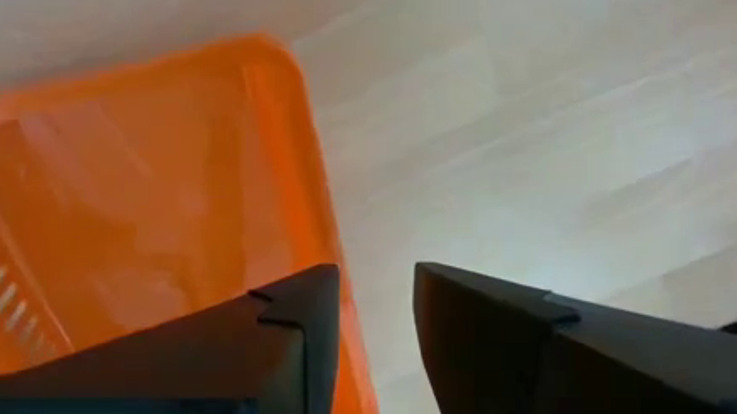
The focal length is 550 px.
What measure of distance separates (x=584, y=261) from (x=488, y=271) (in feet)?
0.13

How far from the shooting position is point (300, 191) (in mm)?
173

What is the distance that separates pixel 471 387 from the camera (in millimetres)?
78

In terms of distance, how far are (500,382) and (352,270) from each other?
0.13m

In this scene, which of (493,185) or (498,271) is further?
(498,271)

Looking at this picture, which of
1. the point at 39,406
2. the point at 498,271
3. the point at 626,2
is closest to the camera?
the point at 39,406

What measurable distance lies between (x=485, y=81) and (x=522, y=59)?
12 millimetres

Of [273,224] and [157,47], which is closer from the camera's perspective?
[157,47]

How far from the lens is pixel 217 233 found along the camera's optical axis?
0.18 metres

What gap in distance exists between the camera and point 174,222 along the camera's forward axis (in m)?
0.17

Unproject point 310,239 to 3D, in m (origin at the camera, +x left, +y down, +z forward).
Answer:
(0.020, 0.011, 0.181)

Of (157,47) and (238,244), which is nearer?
(157,47)

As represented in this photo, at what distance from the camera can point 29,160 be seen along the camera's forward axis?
0.499ft

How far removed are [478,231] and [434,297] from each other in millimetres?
111

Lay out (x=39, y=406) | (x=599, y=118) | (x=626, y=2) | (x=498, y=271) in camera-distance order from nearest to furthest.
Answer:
(x=39, y=406) < (x=626, y=2) < (x=599, y=118) < (x=498, y=271)

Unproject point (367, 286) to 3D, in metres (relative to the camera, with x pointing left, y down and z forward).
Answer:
(0.001, 0.030, 0.208)

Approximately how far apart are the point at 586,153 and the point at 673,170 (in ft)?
0.12

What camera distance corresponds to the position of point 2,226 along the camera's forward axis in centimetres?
16.0

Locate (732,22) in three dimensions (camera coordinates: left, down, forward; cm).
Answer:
(-11.0, -5.6, 17.4)

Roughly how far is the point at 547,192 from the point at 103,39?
0.496ft

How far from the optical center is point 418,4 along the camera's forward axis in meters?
0.15

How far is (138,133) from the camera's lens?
15.5 cm

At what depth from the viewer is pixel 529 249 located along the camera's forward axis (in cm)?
21.2
